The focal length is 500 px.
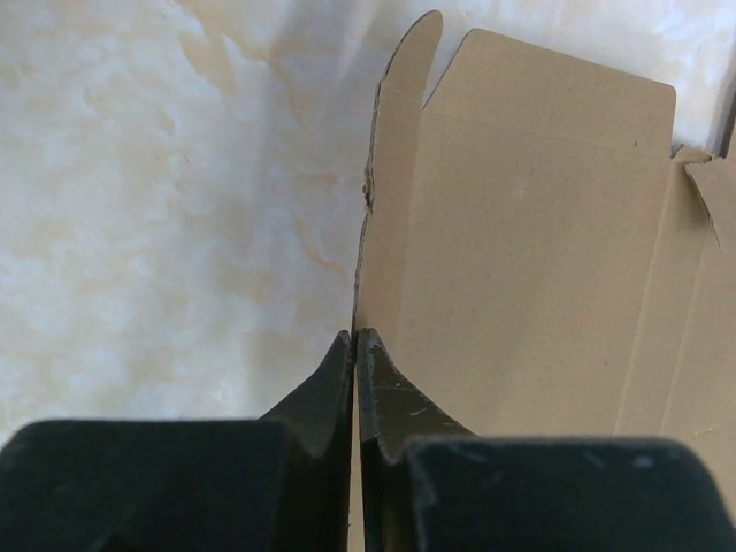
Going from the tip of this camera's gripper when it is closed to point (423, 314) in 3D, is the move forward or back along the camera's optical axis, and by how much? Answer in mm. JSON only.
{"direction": "forward", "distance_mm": 61}

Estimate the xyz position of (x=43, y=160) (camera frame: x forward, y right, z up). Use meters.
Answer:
(0.195, -0.130, 0.046)

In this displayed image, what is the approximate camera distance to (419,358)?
0.703 ft

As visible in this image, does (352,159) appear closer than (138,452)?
No

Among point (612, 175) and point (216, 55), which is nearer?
point (216, 55)

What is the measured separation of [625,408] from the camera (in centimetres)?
25.0

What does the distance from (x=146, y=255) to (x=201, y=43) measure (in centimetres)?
8.9

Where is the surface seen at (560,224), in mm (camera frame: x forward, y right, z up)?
(220, 85, 23)

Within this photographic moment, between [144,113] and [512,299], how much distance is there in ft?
0.57

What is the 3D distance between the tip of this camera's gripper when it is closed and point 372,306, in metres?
0.05

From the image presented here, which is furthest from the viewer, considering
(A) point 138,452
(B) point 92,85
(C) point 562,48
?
(C) point 562,48

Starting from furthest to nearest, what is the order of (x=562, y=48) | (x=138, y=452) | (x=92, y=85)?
(x=562, y=48), (x=92, y=85), (x=138, y=452)

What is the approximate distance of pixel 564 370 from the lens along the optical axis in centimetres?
23.9

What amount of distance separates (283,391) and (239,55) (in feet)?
0.48

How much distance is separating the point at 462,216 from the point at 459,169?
0.063ft

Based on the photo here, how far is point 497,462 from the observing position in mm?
33

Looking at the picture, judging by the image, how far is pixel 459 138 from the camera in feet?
0.66

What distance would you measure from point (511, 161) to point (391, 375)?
0.437 feet

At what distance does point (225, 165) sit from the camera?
20.5 centimetres

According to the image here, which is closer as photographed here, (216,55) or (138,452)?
(138,452)

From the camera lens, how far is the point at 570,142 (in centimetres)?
21.2

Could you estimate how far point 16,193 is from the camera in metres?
0.20

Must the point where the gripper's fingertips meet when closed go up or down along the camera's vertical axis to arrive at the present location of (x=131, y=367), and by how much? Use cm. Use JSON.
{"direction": "down", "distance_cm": 2.1}

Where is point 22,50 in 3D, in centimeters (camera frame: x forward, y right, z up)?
(18.6, -13.2, 8.7)

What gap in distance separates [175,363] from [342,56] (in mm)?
151

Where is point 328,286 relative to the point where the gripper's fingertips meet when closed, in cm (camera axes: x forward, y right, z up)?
(7.4, -1.5, 1.4)

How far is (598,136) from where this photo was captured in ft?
0.70
